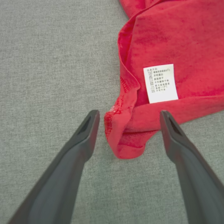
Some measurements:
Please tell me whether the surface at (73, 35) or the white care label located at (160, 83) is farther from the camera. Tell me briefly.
Probably the surface at (73, 35).
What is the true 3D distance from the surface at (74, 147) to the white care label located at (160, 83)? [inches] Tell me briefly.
Straight line: 3.5 inches.
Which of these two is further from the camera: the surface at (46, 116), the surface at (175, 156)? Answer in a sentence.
The more distant is the surface at (46, 116).
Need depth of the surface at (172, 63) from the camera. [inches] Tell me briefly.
5.2 inches or so.
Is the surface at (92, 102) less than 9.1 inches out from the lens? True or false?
True.
